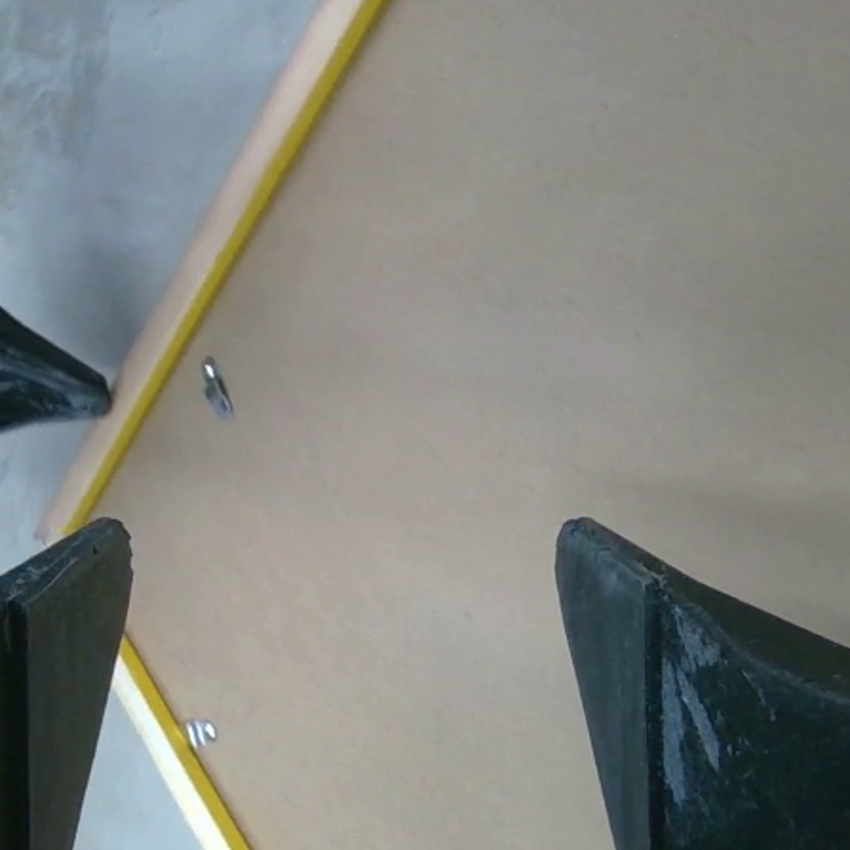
Along the gripper's pointing direction, would the small metal clip at pixel (215, 392) lie beyond a 200 millimeters advance? True or false? Answer: False
What left-right shift would put the TCP in line with the small metal clip at pixel (215, 392)? Roughly is fine. Answer: About 47 millimeters to the left.
